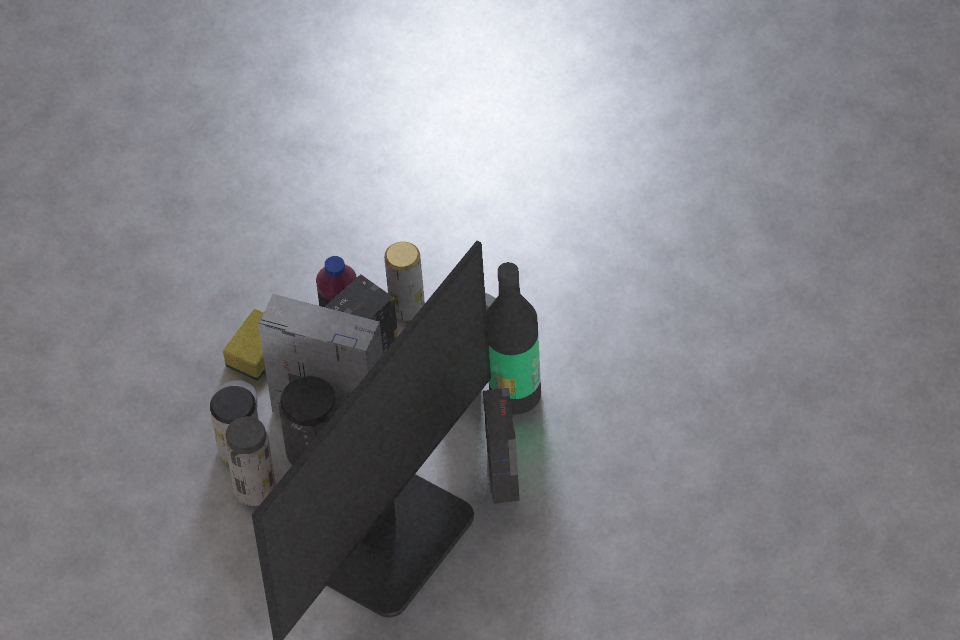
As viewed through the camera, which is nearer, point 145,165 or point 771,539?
point 771,539

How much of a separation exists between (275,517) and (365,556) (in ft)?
1.319

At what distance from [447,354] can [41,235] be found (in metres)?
0.811

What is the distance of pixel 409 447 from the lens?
4984mm

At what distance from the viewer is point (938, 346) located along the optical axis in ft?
17.213

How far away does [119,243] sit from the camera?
5423mm

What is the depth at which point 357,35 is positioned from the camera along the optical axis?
18.524ft

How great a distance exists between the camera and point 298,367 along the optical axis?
200.94 inches

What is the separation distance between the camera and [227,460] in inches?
203.12

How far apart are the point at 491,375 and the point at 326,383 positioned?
0.245m

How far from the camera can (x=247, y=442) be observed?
5018 mm

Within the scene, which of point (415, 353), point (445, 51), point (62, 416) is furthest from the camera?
point (445, 51)

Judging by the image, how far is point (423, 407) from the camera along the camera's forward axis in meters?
4.962

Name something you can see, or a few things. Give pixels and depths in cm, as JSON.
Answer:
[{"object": "monitor", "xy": [371, 464], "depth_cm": 489.0}, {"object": "jar", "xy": [249, 460], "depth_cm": 503.1}]

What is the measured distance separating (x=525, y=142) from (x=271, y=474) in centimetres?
74.0

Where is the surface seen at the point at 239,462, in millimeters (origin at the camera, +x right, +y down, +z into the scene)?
(-340, 201, 5038)

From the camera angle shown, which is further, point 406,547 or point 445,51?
point 445,51

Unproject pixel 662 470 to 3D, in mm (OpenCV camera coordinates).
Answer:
(263, 217, 5139)
